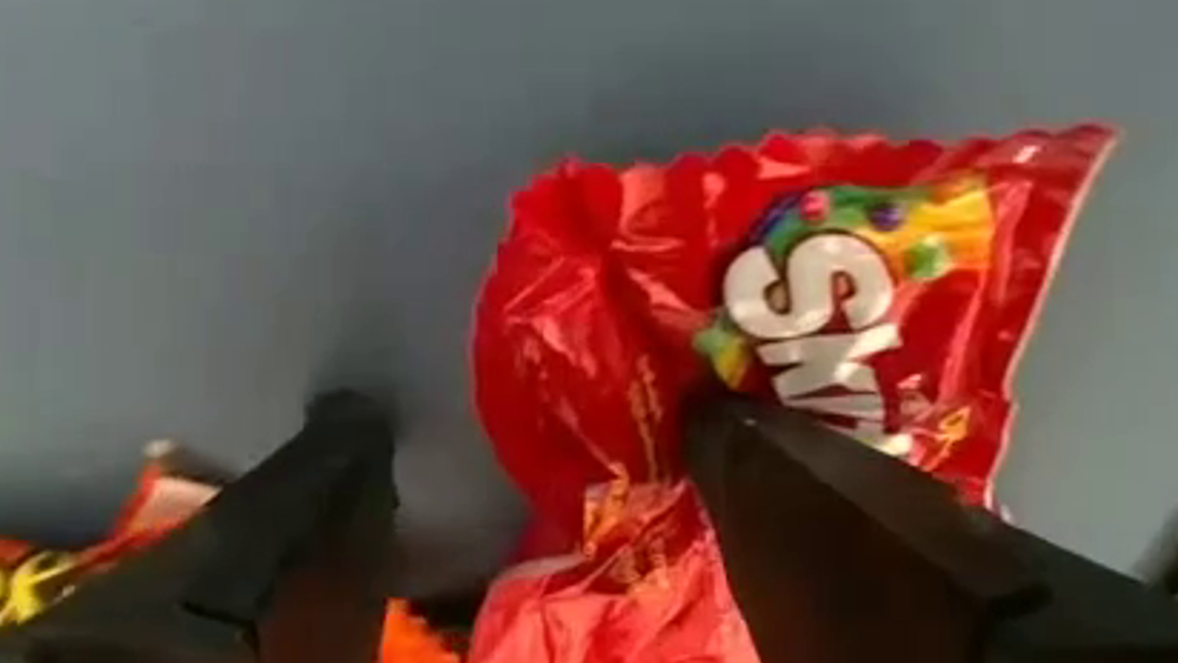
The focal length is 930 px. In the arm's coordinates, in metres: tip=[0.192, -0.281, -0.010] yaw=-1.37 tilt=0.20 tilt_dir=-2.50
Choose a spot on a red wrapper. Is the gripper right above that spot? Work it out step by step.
Red wrapper: pixel (796, 381)
Spot straight below the gripper: (544, 436)
Offset right in the image ≈ 0.021 m
Offset up in the image ≈ 0.018 m
Image right, in the arm's axes = (cos(yaw), sin(yaw)) = (cos(-1.37), sin(-1.37)) = (0.199, -0.980)
Image up, in the arm's axes = (-sin(yaw), cos(yaw)) = (0.980, 0.199)
Move = offset right * image right + offset up * image up = 0.021 * (0.199, -0.980) + 0.018 * (0.980, 0.199) = (0.022, -0.017) m
Goal = tip + move = (0.192, -0.281) + (0.022, -0.017) = (0.214, -0.298) m
Length of the move = sqrt(0.022^2 + (-0.017)^2) = 0.028 m
Lined up (within 0.02 m)? 0.028 >= 0.02, so no
